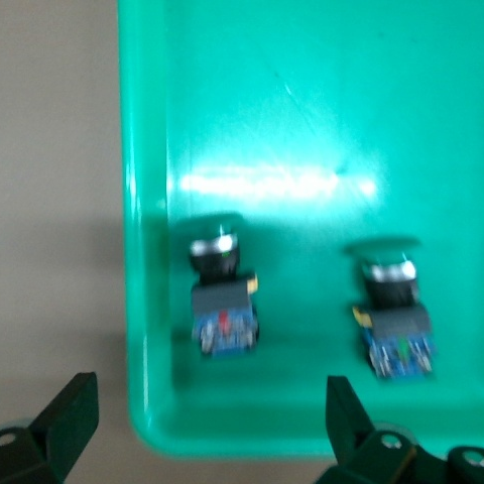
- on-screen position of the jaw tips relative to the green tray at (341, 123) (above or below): below
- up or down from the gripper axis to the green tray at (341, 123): up
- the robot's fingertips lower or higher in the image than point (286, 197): lower
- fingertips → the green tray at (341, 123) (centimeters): 16.6
